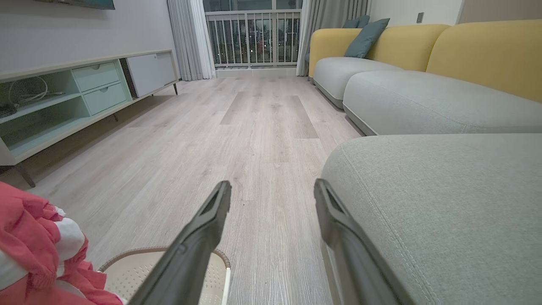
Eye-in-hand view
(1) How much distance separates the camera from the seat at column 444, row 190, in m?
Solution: The seat at column 444, row 190 lies at roughly 0.327m from the camera.
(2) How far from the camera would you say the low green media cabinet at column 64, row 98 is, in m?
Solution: The low green media cabinet at column 64, row 98 appears at a camera distance of 1.164m.
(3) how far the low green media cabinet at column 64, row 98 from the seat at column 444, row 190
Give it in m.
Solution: The low green media cabinet at column 64, row 98 and the seat at column 444, row 190 are 1.723m apart.
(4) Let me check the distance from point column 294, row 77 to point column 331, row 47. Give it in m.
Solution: The distance of point column 294, row 77 from point column 331, row 47 is about 0.900m.
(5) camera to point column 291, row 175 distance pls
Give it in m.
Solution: From the lens, point column 291, row 175 is about 1.034m away.
